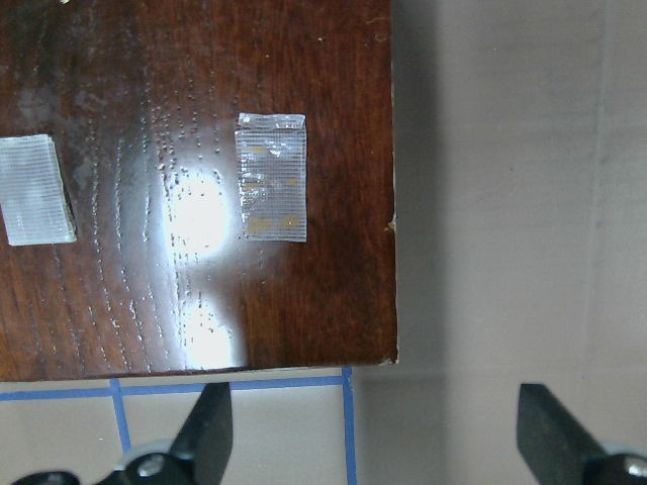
1. Estimate how far from the lens the point at (309, 29) is. (in centimeters) Just the number.
20.7
2. Estimate how far from the lens the point at (141, 193) is. (in centimeters) Just the number.
22.4
3. Estimate how far from the lens the point at (190, 22) is. (in centimeters) Just the number.
20.7
